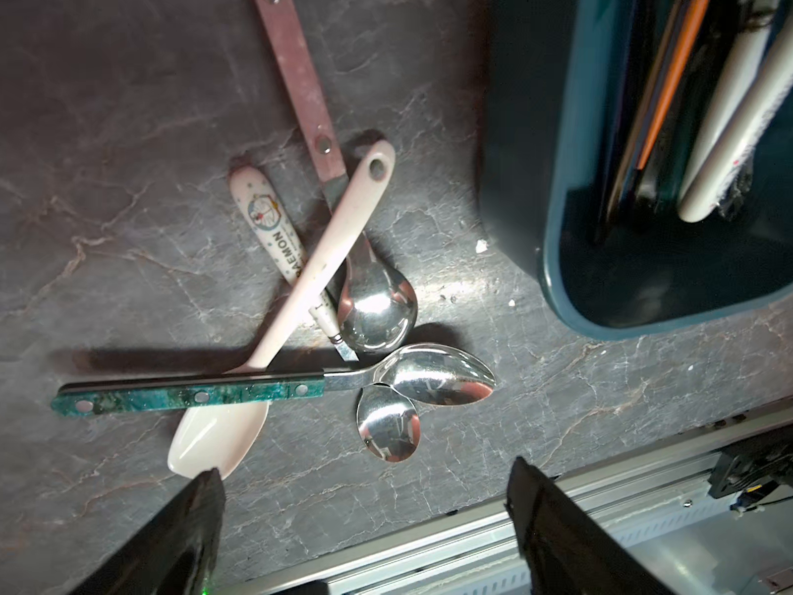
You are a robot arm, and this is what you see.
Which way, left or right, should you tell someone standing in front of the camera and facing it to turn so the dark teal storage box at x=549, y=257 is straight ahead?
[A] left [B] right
A
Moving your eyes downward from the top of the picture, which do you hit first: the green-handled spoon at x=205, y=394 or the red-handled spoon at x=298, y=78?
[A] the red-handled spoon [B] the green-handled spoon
A
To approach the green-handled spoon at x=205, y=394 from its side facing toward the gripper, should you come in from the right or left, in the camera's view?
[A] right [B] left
A
